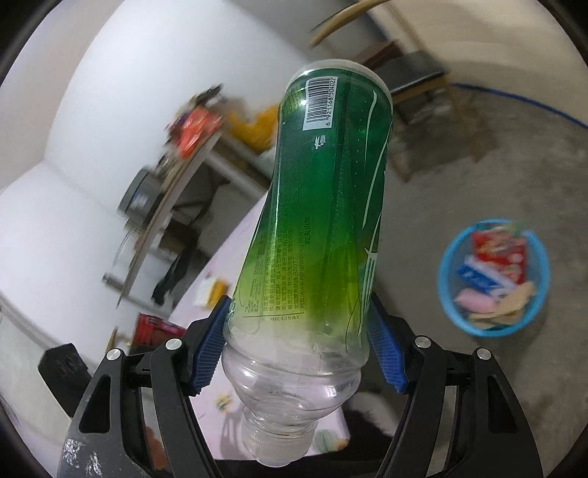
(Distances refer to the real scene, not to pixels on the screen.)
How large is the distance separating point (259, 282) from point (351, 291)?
0.036 metres

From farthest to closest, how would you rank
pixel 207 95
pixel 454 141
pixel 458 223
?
pixel 207 95
pixel 454 141
pixel 458 223

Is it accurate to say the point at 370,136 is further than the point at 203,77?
No

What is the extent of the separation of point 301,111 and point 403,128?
1.266 m

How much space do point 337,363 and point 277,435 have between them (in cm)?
5.1

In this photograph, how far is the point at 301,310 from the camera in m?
0.080

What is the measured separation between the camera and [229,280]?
0.497 m

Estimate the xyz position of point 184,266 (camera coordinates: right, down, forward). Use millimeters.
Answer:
(-736, 146, 1284)

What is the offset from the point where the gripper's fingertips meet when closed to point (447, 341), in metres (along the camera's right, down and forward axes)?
(0.399, 0.233, 0.355)

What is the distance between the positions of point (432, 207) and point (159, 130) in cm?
225.8

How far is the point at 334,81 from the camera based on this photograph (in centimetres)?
8.9

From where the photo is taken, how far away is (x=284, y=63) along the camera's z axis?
5.117 ft

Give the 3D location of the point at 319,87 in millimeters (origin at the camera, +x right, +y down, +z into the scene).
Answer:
(9, -75, 91)

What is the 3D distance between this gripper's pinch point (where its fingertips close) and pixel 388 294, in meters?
0.664

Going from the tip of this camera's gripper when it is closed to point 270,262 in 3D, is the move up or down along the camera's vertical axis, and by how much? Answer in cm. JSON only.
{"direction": "up", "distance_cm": 2.9}

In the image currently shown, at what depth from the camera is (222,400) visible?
0.962 ft

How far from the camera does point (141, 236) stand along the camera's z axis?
3.816 ft

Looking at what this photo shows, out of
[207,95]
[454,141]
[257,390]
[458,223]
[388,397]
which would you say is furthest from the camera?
[207,95]

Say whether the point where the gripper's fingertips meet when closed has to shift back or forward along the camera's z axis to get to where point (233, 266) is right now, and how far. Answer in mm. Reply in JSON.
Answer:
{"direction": "forward", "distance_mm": 386}

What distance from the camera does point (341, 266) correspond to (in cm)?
8.4

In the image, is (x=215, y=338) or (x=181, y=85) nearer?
(x=215, y=338)

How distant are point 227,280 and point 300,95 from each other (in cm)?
46.9

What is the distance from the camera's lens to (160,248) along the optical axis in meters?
1.763

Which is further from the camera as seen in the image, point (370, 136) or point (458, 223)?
point (458, 223)

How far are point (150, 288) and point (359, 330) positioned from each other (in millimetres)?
2223

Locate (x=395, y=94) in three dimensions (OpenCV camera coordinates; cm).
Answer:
(30.3, -47.5, 56.3)

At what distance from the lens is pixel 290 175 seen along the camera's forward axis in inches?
3.55
